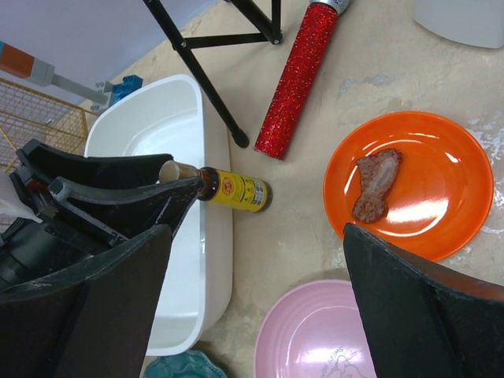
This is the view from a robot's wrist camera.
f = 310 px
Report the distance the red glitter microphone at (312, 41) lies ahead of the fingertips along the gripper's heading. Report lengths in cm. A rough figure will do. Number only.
28

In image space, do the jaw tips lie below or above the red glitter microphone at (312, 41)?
below

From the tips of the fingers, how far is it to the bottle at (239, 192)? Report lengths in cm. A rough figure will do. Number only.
19

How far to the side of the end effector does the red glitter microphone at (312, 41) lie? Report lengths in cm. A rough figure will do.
right by 6

